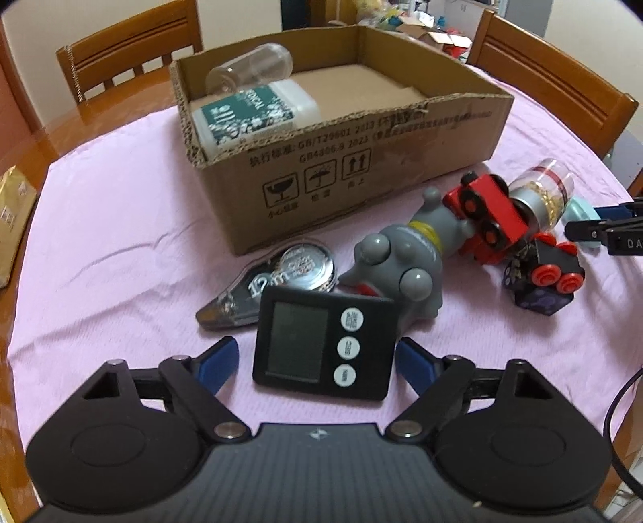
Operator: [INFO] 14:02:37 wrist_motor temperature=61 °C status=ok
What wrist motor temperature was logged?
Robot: 61 °C
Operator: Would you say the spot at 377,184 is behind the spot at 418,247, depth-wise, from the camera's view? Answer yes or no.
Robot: Yes.
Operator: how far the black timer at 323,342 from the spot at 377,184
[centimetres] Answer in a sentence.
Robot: The actual distance between the black timer at 323,342 and the spot at 377,184 is close to 11.3 cm.
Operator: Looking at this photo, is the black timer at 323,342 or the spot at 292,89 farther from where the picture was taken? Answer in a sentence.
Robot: Ranking the black timer at 323,342 and the spot at 292,89 by depth, the farther comes out as the spot at 292,89.
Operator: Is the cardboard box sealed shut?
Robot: No, it's open.
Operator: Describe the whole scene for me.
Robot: A wooden table covered with a pink cloth holds an open cardboard box with plastic containers inside, along with several toys and small items in front of it. Black gripper parts with blue tips fill the bottom of the view, and wooden chairs stand around the table.
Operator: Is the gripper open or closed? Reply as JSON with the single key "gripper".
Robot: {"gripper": "open"}
